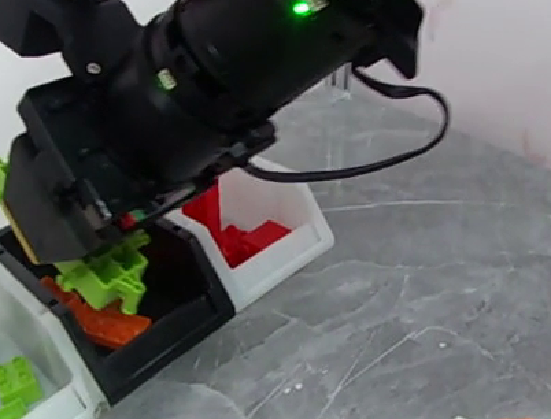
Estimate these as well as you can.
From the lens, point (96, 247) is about 9.0 in away.
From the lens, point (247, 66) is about 7.0 in away.
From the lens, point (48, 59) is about 23.1 in away.
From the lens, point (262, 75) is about 7.1 in away.
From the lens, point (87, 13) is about 9.0 in away.
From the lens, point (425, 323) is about 17.7 in away.
